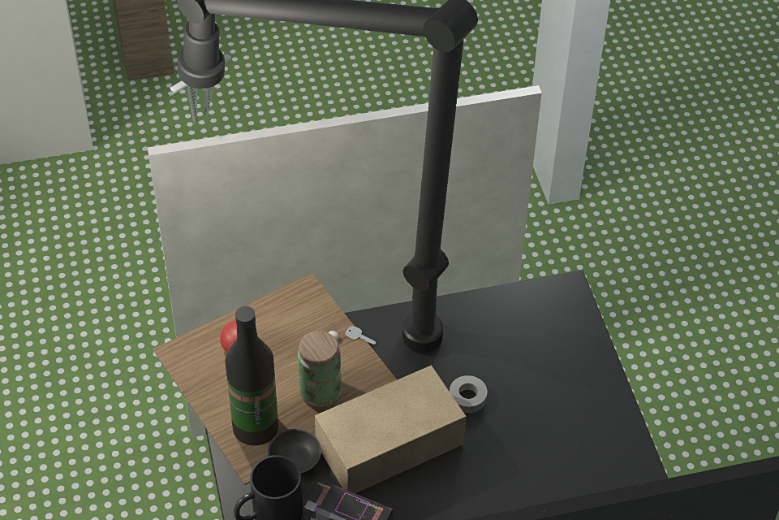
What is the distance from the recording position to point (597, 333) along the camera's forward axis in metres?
2.724

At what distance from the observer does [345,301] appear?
3.258 metres

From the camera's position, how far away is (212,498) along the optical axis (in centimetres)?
339.8

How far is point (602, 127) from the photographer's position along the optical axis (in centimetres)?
414.1

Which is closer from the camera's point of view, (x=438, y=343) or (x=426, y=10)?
(x=426, y=10)

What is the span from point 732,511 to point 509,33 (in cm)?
248.2

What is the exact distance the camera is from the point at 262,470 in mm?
2445

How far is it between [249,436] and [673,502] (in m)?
0.785

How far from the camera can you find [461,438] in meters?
2.551

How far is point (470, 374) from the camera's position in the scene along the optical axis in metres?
2.663

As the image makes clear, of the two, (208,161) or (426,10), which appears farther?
(208,161)

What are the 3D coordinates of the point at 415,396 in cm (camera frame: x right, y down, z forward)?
(4.3, 22.0, 253.2)

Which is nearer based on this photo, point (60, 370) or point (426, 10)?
point (426, 10)

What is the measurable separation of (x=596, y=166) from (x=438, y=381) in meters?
1.629

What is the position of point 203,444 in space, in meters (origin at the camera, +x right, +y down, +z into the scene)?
(-0.414, 0.411, 3.486)

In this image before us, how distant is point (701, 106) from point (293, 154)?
5.479 feet

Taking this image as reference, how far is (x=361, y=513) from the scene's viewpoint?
2.409 metres

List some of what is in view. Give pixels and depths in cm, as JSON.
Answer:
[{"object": "key", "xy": [357, 335], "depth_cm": 270.9}]
